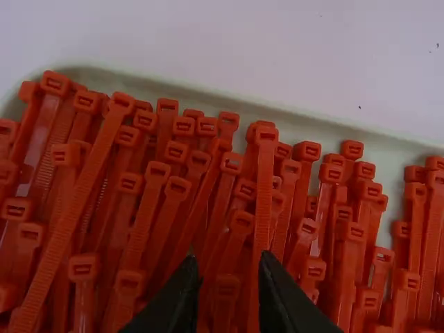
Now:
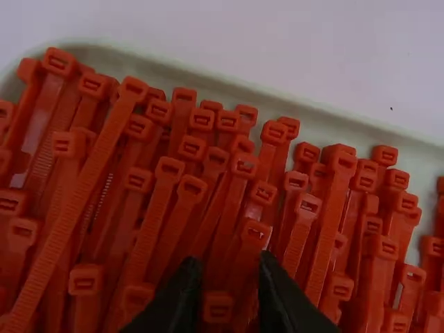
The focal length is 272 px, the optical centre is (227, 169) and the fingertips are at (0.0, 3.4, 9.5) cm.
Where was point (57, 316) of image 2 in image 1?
[62, 305]
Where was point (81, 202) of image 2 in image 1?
[79, 206]
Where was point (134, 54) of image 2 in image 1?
[123, 72]
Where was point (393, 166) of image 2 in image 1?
[359, 158]
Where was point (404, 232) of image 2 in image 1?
[372, 217]
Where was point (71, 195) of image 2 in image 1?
[71, 200]
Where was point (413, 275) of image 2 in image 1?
[383, 256]
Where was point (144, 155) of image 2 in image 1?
[134, 161]
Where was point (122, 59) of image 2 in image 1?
[111, 76]
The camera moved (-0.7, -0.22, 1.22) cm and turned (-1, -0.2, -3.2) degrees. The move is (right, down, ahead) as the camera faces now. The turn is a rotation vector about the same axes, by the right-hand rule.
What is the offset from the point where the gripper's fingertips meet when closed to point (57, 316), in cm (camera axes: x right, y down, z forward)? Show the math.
Same point in image 1: (62, 305)
Lens distortion: small
Without the rotation = (62, 305) rotated by (1, 0.2, 3.2) degrees = (58, 290)
Disparity in y = 290 - 316 = -26 px
Pixels from centre = 290 - 169 = 121 px
Depth = (focal length · move down - pixels from centre · move ahead) / disparity = (272 · (-0.22) - 121 · 1.22) / (-26) = (-59.84 - 147.62) / (-26) = -207.46 / (-26) = 8.0 cm
Right of the camera = (x - centre x) · depth / focal length = (57 - 227) · 8.0 / 272 = -5.0 cm
Down from the camera = (y - centre y) · depth / focal length = (316 - 169) · 8.0 / 272 = 4.3 cm
From the fingertips = (right, down, depth) - fingertips = (-5.0, 4.3, 8.0) - (0.0, 3.4, 9.5) = (-5.0, 0.9, -1.5) cm
Between the fingers? no
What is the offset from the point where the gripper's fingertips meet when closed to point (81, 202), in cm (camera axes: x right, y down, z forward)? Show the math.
Same point in image 1: (79, 206)
Lens distortion: small
Without the rotation = (79, 206) rotated by (1, 0.2, 3.2) degrees = (79, 193)
Disparity in y = 193 - 202 = -9 px, too small to triangulate
Estimated depth ≈ 8.5 cm
Right of the camera = (x - centre x) · depth / focal length = (81 - 227) · 8.5 / 272 = -4.6 cm
Down from the camera = (y - centre y) · depth / focal length = (202 - 169) · 8.5 / 272 = 1.0 cm
From the fingertips = (right, down, depth) - fingertips = (-4.6, 1.0, 8.5) - (0.0, 3.4, 9.5) = (-4.6, -2.4, -1.0) cm
Between the fingers? no
